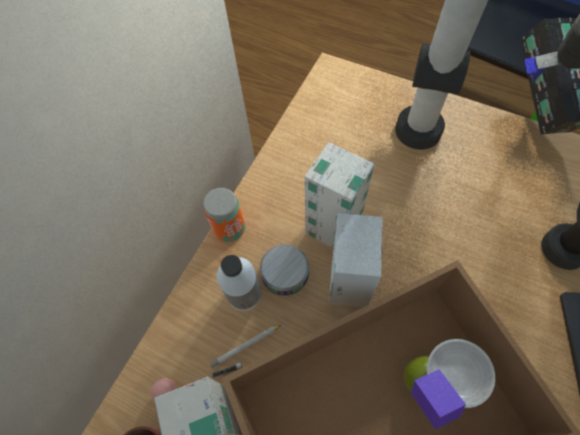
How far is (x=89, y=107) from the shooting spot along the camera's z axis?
30.60 inches

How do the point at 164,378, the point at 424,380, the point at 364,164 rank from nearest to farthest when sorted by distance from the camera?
the point at 424,380 < the point at 364,164 < the point at 164,378

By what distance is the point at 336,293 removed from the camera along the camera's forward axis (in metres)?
0.679

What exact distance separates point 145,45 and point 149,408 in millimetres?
663

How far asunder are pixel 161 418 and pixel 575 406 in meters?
0.606

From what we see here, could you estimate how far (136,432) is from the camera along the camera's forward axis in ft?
1.947

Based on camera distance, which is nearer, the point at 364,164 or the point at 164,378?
the point at 364,164

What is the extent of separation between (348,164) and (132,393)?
0.493 metres

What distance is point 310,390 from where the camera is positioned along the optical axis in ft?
2.208

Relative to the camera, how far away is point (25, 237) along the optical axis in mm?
760

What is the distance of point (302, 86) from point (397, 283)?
1.608ft

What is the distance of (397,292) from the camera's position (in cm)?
61.9

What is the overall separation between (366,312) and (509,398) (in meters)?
0.268

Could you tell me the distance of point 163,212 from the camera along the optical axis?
115.8cm

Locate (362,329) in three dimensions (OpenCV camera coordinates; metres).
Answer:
(0.120, 0.186, 0.712)

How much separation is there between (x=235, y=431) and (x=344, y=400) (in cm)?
18.8

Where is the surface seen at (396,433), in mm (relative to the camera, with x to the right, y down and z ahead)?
(160, 323, 641)

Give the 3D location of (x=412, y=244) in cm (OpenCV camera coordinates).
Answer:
(22.5, 4.9, 78.1)

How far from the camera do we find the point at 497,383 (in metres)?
0.663

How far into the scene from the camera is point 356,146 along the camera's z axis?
2.905 ft

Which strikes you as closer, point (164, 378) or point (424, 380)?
point (424, 380)

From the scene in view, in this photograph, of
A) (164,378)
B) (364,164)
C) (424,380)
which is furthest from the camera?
(164,378)
